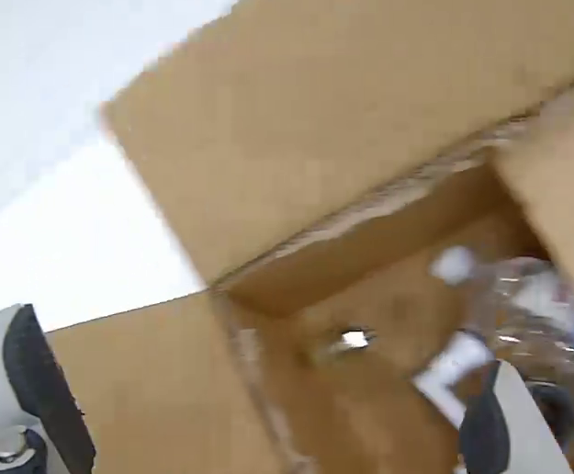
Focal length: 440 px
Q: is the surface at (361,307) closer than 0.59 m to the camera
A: yes
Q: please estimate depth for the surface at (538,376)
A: approximately 0.323 m
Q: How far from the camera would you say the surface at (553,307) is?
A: approximately 0.323 m
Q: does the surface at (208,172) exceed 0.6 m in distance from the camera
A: no
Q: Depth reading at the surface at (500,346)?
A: approximately 0.339 m
